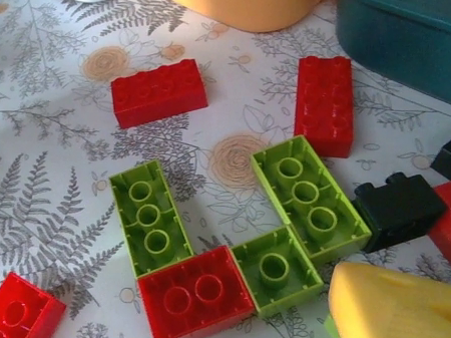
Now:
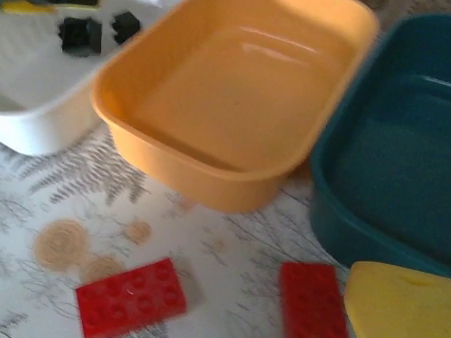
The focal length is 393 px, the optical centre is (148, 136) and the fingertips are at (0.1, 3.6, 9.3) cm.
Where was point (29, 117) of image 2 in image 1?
out of view
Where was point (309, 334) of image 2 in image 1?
[314, 106]
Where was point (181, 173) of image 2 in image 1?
out of view
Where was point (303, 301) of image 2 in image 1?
[315, 83]
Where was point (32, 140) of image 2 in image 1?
out of view
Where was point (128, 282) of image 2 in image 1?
[156, 75]
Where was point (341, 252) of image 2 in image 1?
[365, 57]
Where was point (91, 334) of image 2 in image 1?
[120, 109]
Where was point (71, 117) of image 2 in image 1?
out of view
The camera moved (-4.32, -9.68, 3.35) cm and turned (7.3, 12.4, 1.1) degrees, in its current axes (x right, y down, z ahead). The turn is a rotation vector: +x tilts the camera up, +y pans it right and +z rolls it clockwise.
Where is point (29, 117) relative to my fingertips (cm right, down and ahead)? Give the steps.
In image 1: out of view, so can't triangulate
Depth by eye ~ 28.4 cm
Right of the camera = (x - centre x) * depth / focal length = (29 - 148) * 28.4 / 393 = -8.6 cm
Down from the camera = (y - centre y) * depth / focal length = (117 - 136) * 28.4 / 393 = -1.4 cm
Offset = (right, down, depth) - fingertips = (-8.6, -1.4, 28.4) - (0.1, 3.6, 9.3) = (-8.7, -5.0, 19.1) cm
Between the fingers? no
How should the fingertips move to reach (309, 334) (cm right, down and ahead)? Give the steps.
In image 1: (314, 106)
Lens distortion: small
With the camera's turn undone = (314, 106) rotated by (-7.3, -12.4, -1.1) degrees = (220, 154)
Parallax in y = 154 - 334 = -180 px
Pixels from centre = 154 - 136 = 18 px
Depth = (focal length * move down - pixels from centre * move ahead) / parallax = (393 * (-9.68) - 18 * 3.35) / (-180) = (-3804.24 - 60.3) / (-180) = -3864.54 / (-180) = 21.5 cm
Right of the camera ~ 8.9 cm
Down from the camera ~ 11.0 cm
Offset = (right, down, depth) - fingertips = (8.9, 11.0, 21.5) - (0.1, 3.6, 9.3) = (8.8, 7.4, 12.2) cm
Between the fingers? no
